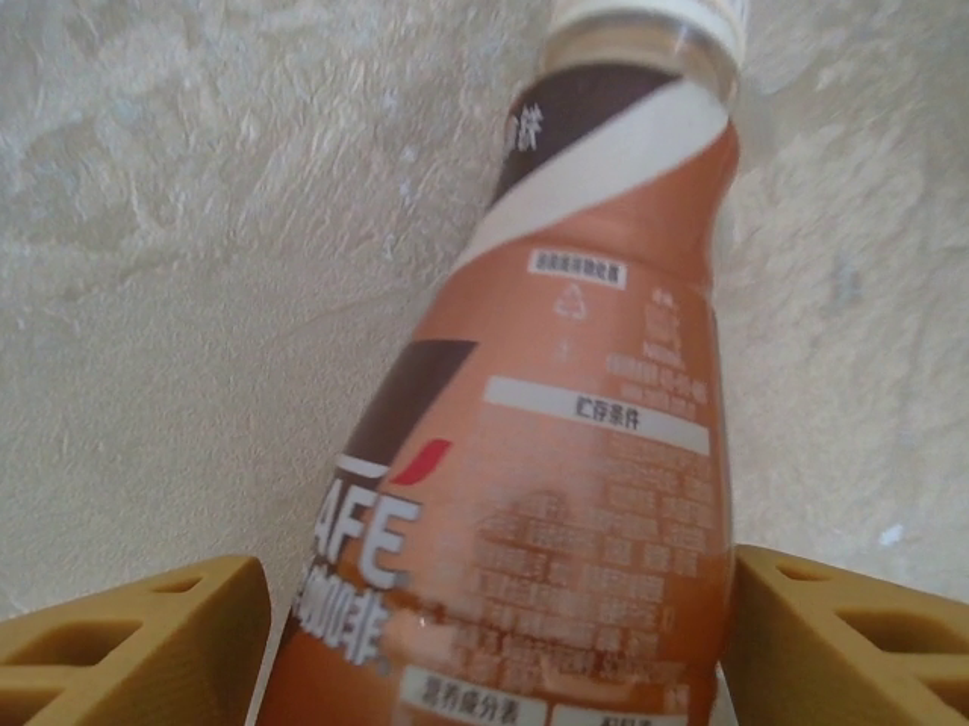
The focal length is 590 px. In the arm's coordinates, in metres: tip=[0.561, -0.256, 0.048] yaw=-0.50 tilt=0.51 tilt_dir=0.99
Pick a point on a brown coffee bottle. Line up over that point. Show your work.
Brown coffee bottle: at (606, 424)
Spot straight below the gripper: (483, 574)
Offset right in the picture ≈ 0.012 m
Offset up in the picture ≈ 0.026 m
Picture right, in the arm's axes = (cos(yaw), sin(yaw)) = (cos(-0.50), sin(-0.50)) = (0.878, -0.479)
Picture up, in the arm's axes = (-sin(yaw), cos(yaw)) = (0.479, 0.878)
Move = offset right × picture right + offset up × picture up = 0.012 × (0.878, -0.479) + 0.026 × (0.479, 0.878) = (0.023, 0.017) m
Goal = tip + move = (0.561, -0.256) + (0.023, 0.017) = (0.584, -0.239) m
Distance to move = √(0.023² + 0.017²) = 0.029 m
Lined up already (within 0.02 m)? 0.029 ≥ 0.02, so no
